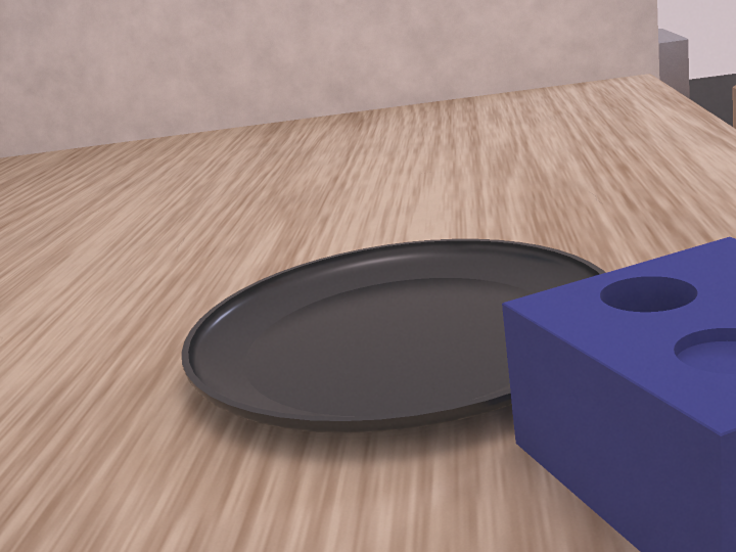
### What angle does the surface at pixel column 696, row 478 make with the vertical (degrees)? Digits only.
0

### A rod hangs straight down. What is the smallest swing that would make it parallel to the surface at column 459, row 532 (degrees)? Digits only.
90

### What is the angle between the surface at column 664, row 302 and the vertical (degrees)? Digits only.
0

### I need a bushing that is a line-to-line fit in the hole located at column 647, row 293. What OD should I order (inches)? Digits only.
1.4

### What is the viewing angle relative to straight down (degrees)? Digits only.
70

